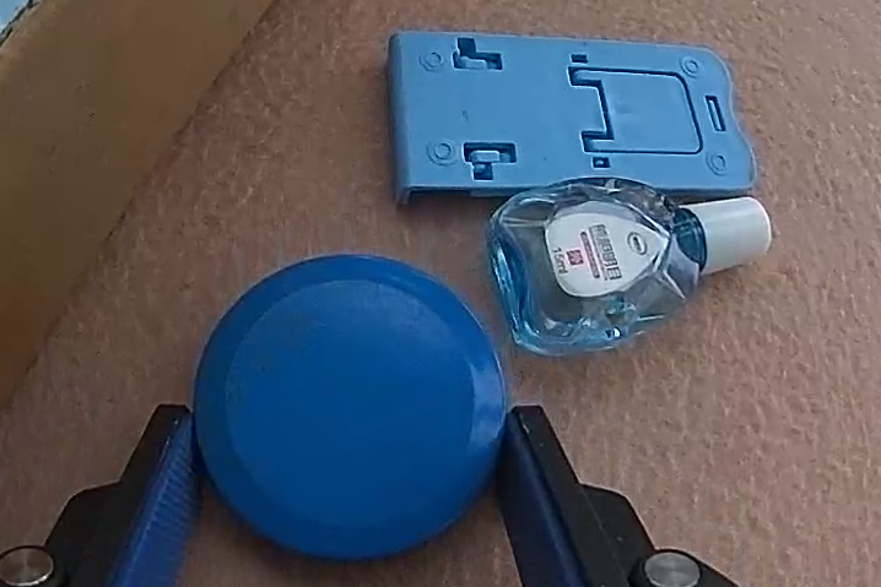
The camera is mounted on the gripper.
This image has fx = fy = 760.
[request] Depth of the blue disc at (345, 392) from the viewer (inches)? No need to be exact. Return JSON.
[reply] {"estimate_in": 4}
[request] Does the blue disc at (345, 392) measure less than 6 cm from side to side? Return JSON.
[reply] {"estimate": true}
